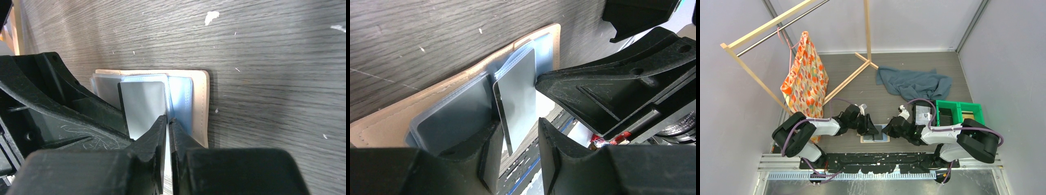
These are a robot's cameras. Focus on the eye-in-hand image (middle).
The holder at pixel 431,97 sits 7.5 centimetres from the gripper's fingertips.
